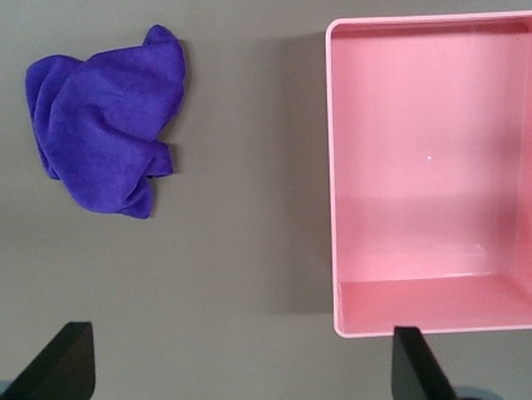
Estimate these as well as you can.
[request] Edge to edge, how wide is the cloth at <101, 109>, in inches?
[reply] roughly 6.2 in
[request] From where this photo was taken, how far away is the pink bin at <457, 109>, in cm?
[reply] roughly 56.5 cm
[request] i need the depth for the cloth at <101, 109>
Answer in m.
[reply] roughly 0.549 m
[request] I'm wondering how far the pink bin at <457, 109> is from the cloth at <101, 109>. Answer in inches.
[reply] roughly 15.4 in
